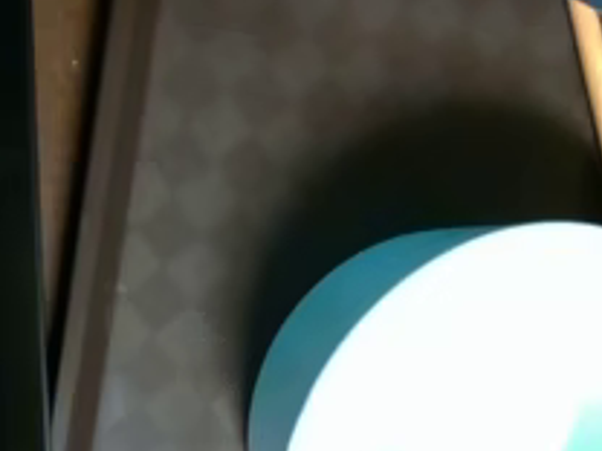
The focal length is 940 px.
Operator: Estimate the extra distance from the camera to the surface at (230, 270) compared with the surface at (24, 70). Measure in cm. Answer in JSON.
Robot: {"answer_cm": 6.7}
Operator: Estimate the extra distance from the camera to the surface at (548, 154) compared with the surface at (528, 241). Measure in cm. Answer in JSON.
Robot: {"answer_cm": 4.6}
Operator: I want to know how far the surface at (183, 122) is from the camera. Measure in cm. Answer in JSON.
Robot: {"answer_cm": 22.4}
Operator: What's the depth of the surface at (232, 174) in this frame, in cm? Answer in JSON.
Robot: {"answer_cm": 23.2}
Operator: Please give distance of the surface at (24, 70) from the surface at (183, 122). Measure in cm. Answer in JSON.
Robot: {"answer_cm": 5.9}
